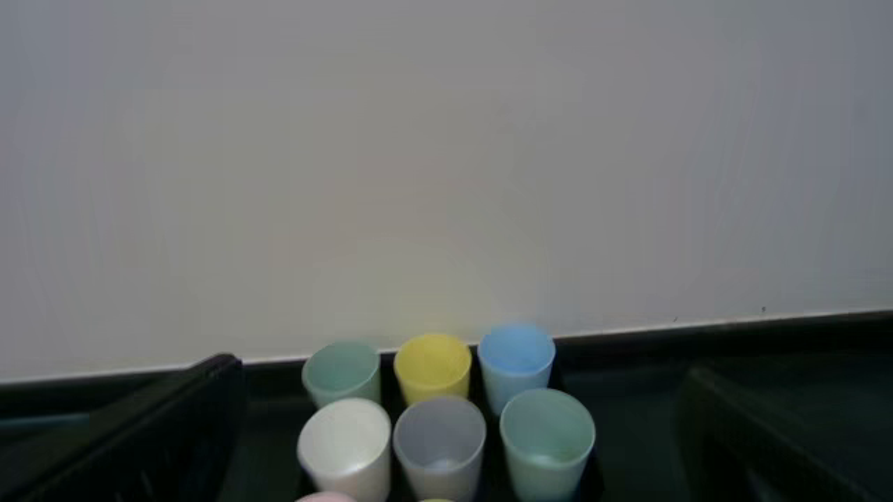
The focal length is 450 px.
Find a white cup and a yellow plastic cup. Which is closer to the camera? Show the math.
White cup: pixel (345, 432), depth: about 40.3 cm
Yellow plastic cup: pixel (433, 363), depth: about 48.2 cm
Comparison: 40.3 < 48.2
Answer: white cup
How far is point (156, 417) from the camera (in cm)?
7.2
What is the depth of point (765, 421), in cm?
7.1
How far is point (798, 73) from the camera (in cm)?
40.5
